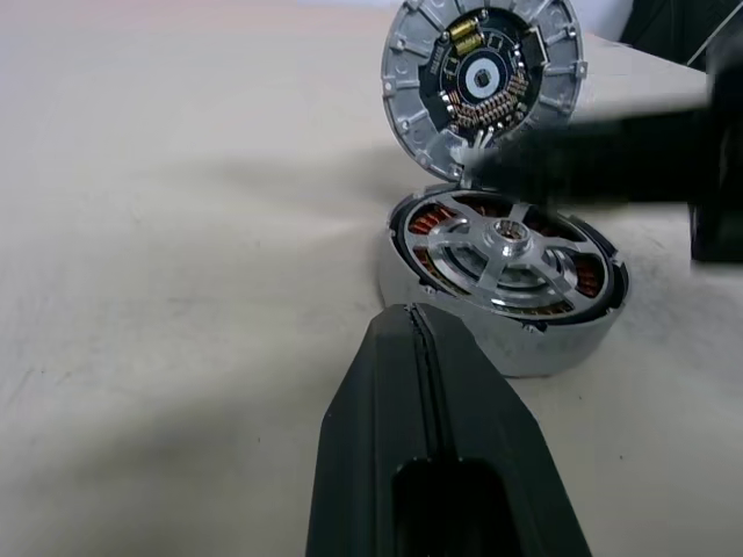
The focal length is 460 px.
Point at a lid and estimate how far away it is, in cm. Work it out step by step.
Position in the image: (478, 72)
Opposite edges: (383, 91), (578, 91)
Size in pixels = 578 - 383 = 195 px
Real size ≈ 8.5 cm
Depth = focal length · real size / size in pixels = 460 · 8.5 / 195 = 20.1 cm
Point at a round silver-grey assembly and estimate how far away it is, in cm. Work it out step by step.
Position in the image: (538, 284)
Opposite edges: (396, 210), (605, 335)
Size in pixels = √((605 - 396)² + (335 - 210)²) = 244 px
Real size ≈ 8.8 cm
Depth = focal length · real size / size in pixels = 460 · 8.8 / 244 = 16.6 cm
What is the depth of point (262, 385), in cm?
14.6
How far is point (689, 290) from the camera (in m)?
0.22
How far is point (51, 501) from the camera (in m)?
0.11
